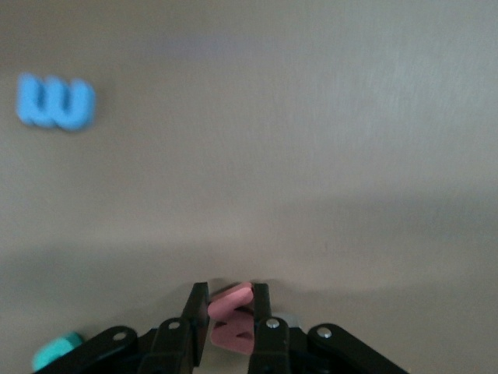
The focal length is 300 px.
A lid slides in horizontally and hides the red foam letter at (233, 309) only after hiding the blue letter at (55, 102). From which side of the image does it enter: right or left? Answer: Left.
Of the two ends of the x-interval covering the red foam letter at (233, 309) and the blue letter at (55, 102), which, right or left, is set by the blue letter at (55, 102)? Answer: Left.
